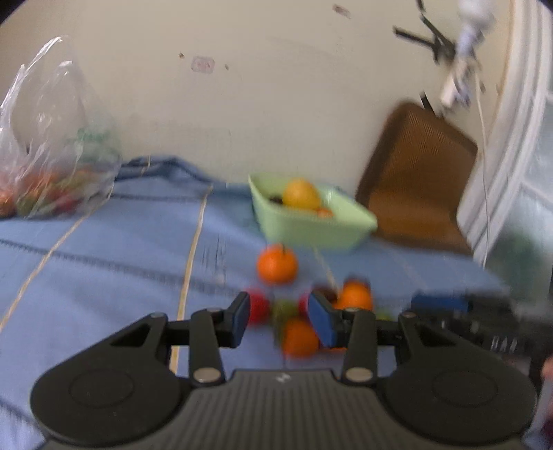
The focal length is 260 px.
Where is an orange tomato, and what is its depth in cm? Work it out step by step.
Location: (277, 263)
Endpoints: (256, 264), (297, 264)
Size in the image = 297 - 256 = 41 px
Actual size ≈ 4.0 cm
Depth = focal length * actual size / size in the image = 260 * 4.0 / 41 = 25.4 cm
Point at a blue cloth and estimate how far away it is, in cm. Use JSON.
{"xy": [118, 269], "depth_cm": 20.2}
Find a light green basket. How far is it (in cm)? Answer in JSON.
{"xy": [290, 227], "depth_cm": 30.7}
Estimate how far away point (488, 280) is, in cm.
42.1
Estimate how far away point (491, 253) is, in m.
0.548
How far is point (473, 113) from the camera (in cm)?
47.8
